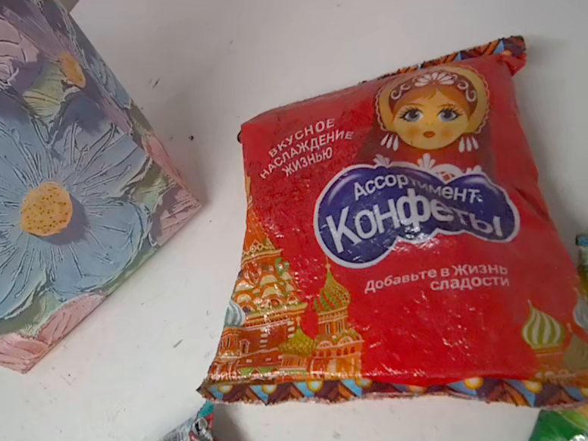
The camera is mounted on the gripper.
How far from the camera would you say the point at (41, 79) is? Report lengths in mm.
Maybe 280mm.
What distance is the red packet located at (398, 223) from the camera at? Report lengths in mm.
Somewhere near 314mm.
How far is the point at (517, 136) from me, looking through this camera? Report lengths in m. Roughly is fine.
The camera is 0.35m from the point at (517, 136).
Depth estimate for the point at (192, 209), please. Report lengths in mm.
I'd say 431mm.
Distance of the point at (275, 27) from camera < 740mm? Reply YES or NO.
YES
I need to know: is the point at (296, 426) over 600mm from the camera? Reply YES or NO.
NO
